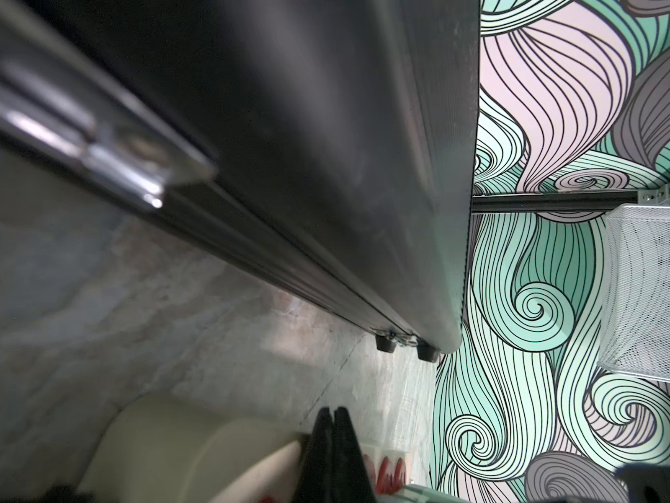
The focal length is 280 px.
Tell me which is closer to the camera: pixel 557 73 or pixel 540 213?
pixel 557 73

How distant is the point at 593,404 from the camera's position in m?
0.540

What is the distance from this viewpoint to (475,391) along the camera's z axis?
0.625 meters

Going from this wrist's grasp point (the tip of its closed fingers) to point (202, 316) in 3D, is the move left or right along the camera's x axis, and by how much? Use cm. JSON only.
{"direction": "left", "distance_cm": 4.0}

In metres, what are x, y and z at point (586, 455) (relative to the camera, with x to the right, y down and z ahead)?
(0.479, 0.361, 0.531)

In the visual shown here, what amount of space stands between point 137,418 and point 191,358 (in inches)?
0.78

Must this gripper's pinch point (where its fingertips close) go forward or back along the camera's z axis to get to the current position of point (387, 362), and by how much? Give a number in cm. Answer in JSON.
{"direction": "forward", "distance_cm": 17.8}

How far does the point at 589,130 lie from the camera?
16.84 inches

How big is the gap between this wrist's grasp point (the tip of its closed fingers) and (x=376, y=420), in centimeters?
17.9

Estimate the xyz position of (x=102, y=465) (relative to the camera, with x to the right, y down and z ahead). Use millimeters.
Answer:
(-50, 43, 60)

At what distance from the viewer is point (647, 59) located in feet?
1.032

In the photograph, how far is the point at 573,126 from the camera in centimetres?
42.7

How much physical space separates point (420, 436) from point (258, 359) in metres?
0.452

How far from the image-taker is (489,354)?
0.627 meters

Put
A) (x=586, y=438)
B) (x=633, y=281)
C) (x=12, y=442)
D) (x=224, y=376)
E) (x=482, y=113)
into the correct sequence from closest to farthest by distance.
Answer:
(x=12, y=442), (x=224, y=376), (x=482, y=113), (x=633, y=281), (x=586, y=438)

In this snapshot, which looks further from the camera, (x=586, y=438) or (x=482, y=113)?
(x=586, y=438)

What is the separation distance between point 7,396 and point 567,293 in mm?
765

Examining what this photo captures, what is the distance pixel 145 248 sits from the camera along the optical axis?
2.81 inches

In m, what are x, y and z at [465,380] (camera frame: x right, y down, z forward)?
(0.297, 0.275, 0.637)

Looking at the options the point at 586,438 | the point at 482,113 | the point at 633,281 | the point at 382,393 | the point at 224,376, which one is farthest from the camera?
the point at 586,438

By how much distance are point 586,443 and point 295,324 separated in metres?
0.713

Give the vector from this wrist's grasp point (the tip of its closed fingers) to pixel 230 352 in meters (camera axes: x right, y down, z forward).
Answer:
(-0.035, -0.019, 0.002)

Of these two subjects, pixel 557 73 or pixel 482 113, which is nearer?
pixel 557 73

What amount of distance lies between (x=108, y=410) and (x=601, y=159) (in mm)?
685

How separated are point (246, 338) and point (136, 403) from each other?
3.8 cm

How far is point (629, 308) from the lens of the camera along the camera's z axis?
477 mm

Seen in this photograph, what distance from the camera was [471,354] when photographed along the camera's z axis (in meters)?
0.642
